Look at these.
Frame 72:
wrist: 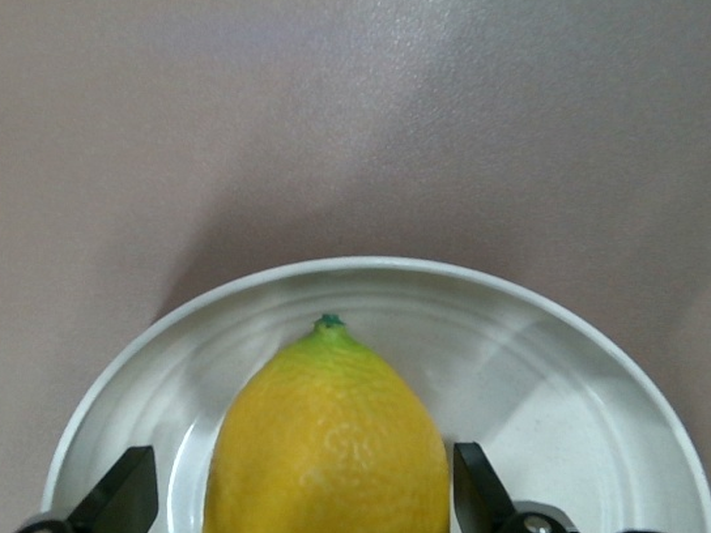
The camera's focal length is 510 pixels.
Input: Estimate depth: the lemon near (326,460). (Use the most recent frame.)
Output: I'd say 11.5 cm.
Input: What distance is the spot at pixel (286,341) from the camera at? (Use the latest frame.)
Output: Depth: 15.2 cm.
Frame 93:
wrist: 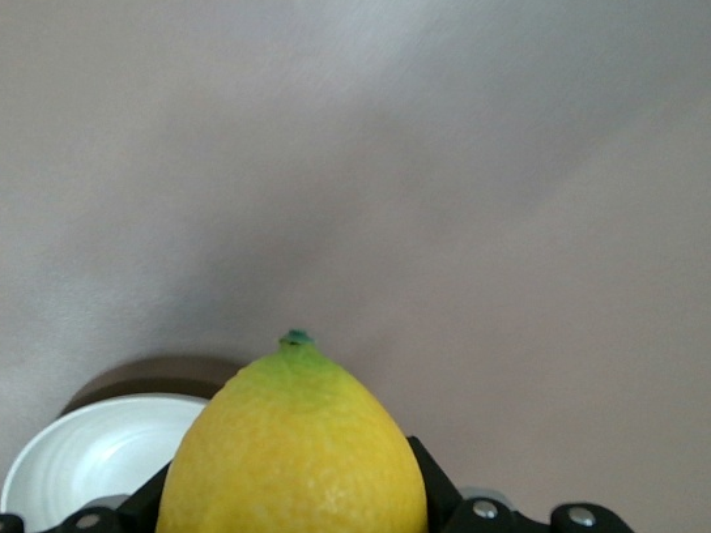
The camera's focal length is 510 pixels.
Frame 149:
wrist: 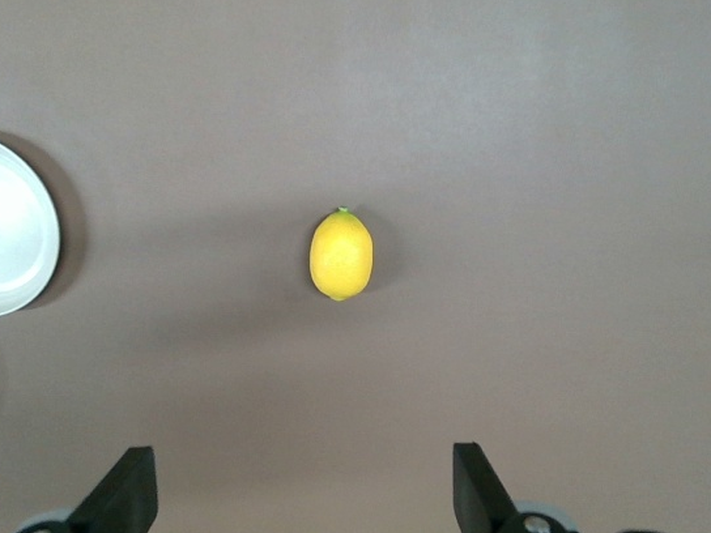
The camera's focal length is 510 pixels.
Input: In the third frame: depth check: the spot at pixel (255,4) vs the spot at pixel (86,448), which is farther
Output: Looks like the spot at pixel (86,448).
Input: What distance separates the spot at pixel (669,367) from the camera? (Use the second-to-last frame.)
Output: 29.4 cm from the camera.
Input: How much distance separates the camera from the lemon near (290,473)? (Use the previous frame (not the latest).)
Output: It's roughly 11.1 cm from the lens.
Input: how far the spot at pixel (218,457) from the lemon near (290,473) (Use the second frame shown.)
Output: About 1.9 cm apart.
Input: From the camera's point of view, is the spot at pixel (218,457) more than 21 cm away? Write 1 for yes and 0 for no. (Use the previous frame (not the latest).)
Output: 0
